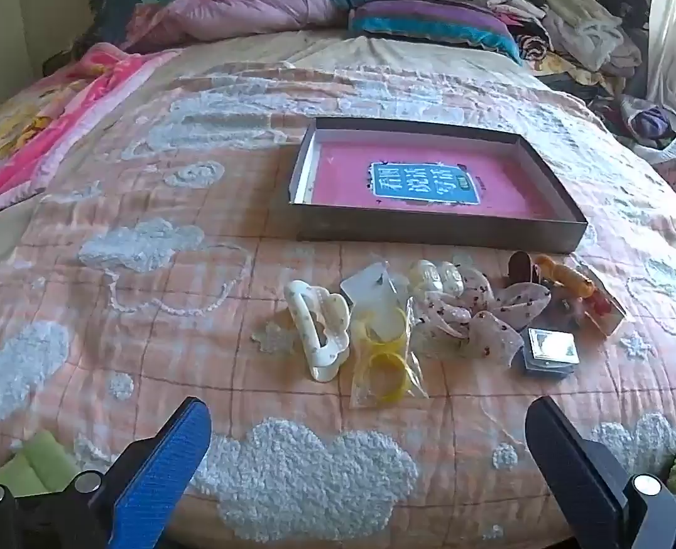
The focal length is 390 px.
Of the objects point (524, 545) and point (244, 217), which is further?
point (244, 217)

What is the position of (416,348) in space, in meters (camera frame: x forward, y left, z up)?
(0.285, -0.059, -0.056)

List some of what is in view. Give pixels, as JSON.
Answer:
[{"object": "spotted fabric bow", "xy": [476, 314]}, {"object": "small clear case", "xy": [551, 352]}, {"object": "clear bag", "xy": [384, 360]}]

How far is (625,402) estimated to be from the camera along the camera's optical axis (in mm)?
247

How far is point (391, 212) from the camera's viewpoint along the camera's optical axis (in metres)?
0.340

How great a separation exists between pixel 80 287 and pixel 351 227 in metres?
0.274

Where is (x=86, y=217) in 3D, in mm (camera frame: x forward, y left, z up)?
(402, 312, 75)

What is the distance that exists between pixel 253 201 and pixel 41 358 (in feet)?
0.894

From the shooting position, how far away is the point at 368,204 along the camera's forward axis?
0.407m

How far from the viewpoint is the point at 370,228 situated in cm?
35.3

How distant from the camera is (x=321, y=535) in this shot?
0.221m

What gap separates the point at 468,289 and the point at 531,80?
954 mm

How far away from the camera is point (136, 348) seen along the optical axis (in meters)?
0.280

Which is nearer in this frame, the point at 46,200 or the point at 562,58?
the point at 46,200

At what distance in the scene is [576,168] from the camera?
0.513 meters

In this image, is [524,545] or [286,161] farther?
[286,161]

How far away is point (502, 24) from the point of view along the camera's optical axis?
3.707 feet

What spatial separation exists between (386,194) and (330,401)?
248mm
